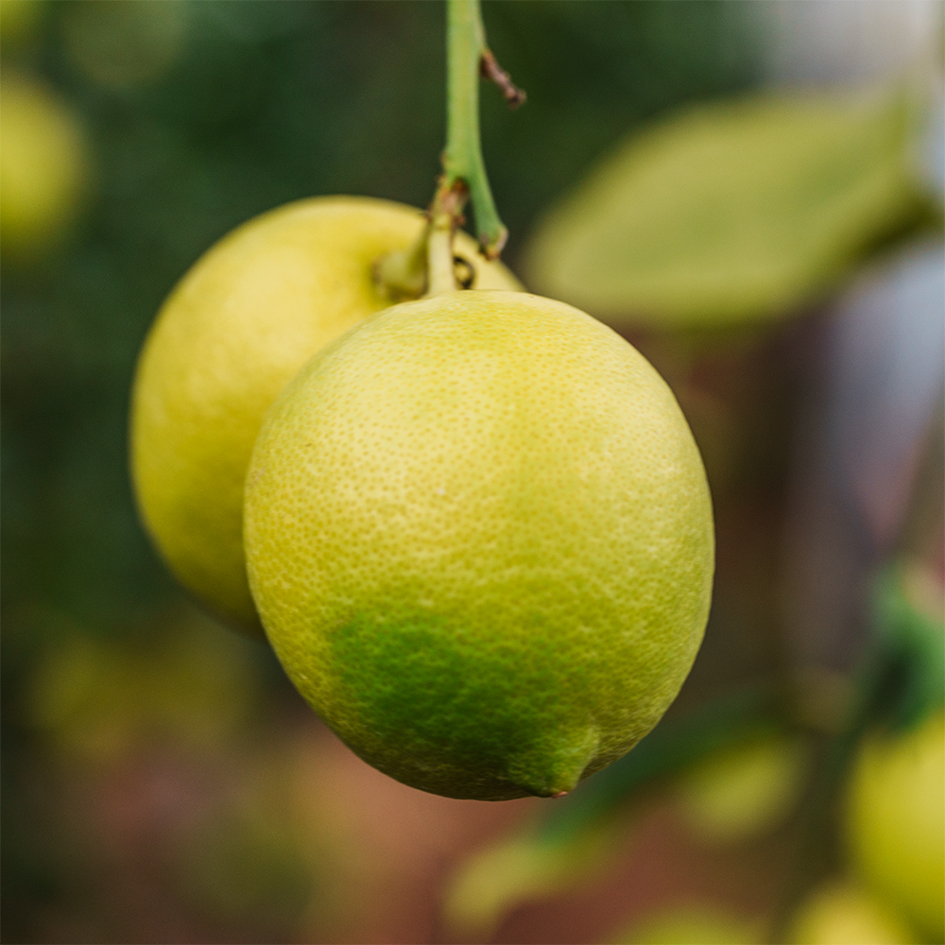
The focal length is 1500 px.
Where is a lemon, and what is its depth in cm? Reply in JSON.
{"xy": [483, 541], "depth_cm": 16.6}
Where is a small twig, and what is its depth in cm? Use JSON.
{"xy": [444, 234], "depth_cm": 19.8}
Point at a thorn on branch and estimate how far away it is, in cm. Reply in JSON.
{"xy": [501, 79], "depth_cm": 20.3}
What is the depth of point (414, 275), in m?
0.21
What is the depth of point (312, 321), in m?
0.21
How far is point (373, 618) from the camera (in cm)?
17.0
